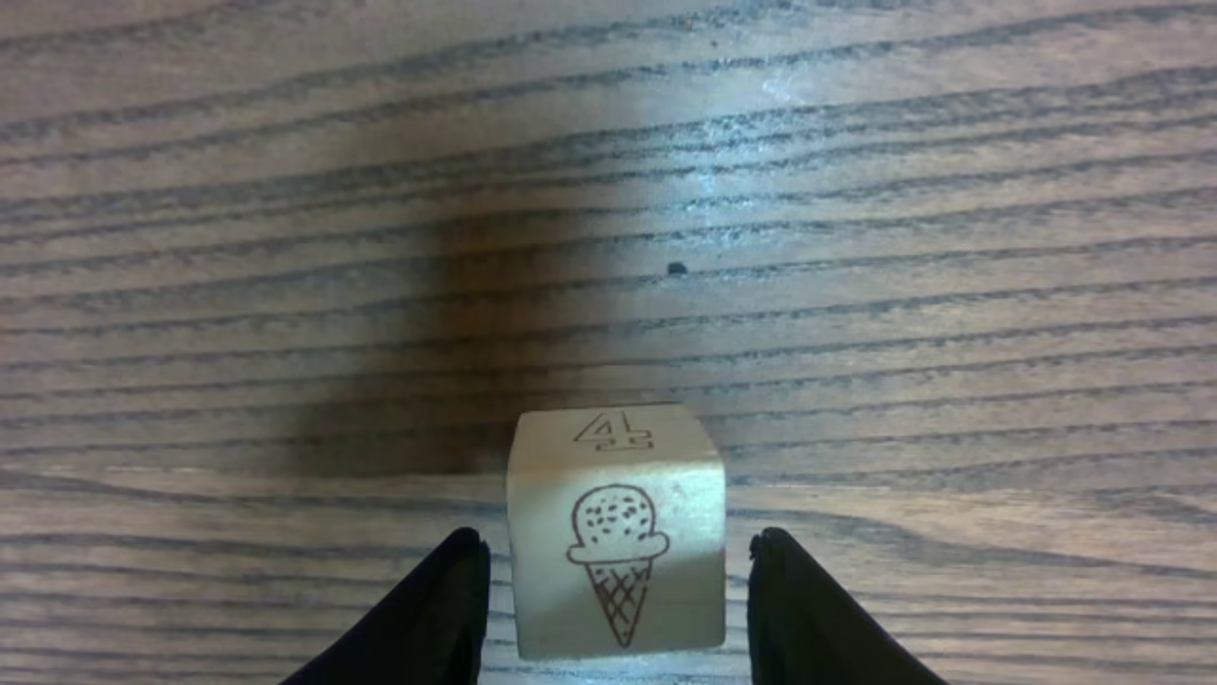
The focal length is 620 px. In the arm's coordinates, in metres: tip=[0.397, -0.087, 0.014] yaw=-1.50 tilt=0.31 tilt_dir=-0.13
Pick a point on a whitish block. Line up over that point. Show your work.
Whitish block: pixel (615, 472)
Going straight down, the gripper lands at: (604, 562)
Gap right in the picture ~ 0.001 m
Gap up in the picture ~ 0.017 m
Picture right, in the arm's axes = (cos(yaw), sin(yaw)) = (cos(-1.50), sin(-1.50)) = (0.071, -0.997)
Picture up, in the arm's axes = (-sin(yaw), cos(yaw)) = (0.997, 0.071)
Move = gap right * picture right + gap up * picture up = 0.001 * (0.071, -0.997) + 0.017 * (0.997, 0.071) = (0.017, 0.000) m
New position = tip + move = (0.397, -0.087) + (0.017, 0.000) = (0.414, -0.087) m
Length of the move = sqrt(0.017**2 + 0.000**2) = 0.017 m
Already lined up (within 0.02 m)? 0.017 < 0.02, so yes
